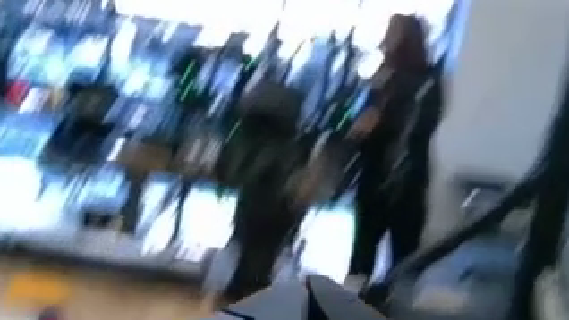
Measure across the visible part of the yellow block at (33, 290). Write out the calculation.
Actual size ≈ 6.8 cm
Endpoints: (8, 290), (70, 290)
Apparent size = 70 - 8 = 62 px
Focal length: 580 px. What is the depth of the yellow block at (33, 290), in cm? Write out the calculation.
Depth = focal length * actual size / apparent size = 580 * 6.8 / 62 = 63.6 cm
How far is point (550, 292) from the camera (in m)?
0.75
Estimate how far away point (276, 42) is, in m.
3.96
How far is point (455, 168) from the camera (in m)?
4.24
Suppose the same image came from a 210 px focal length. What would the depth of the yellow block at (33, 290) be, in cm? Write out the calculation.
Depth = focal length * actual size / apparent size = 210 * 6.8 / 62 = 23.0 cm
